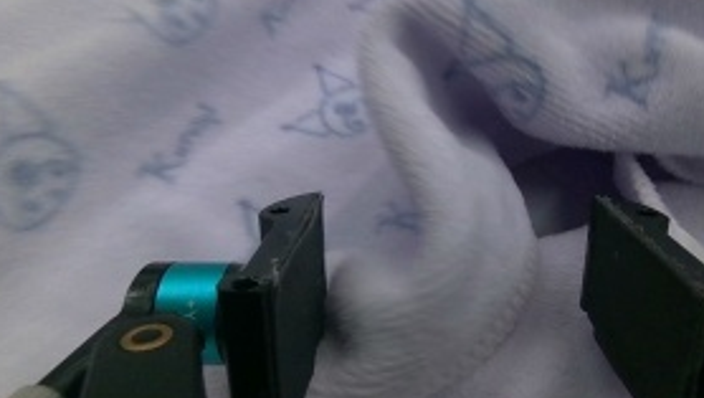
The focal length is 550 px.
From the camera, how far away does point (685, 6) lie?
0.13 meters

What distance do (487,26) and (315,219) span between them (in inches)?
2.32

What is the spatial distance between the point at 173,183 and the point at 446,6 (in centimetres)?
8.3

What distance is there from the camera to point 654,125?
4.79 inches

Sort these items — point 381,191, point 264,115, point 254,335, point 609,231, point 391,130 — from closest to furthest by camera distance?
point 254,335
point 609,231
point 391,130
point 381,191
point 264,115

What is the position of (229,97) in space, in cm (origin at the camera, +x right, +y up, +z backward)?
(-3.6, 3.0, -17.1)

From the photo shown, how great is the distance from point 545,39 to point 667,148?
40 mm

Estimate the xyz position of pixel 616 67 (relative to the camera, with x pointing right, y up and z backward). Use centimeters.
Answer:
(6.2, 3.1, -12.4)

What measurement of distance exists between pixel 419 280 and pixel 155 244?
0.224ft

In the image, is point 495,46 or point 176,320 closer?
point 176,320

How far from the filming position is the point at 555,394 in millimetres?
108

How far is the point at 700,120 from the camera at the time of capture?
0.393 feet

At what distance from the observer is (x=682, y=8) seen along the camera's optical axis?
13.1cm

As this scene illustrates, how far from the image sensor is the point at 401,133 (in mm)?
117

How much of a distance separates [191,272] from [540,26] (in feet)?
0.30

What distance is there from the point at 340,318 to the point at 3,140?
0.09 metres

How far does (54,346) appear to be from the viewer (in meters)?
0.12

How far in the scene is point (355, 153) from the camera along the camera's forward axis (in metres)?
0.16

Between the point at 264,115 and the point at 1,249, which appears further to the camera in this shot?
the point at 264,115

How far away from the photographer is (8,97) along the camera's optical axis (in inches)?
5.40

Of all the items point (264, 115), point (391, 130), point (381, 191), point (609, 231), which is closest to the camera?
point (609, 231)

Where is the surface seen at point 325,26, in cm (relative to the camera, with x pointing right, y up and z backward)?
(-0.8, 5.6, -18.3)
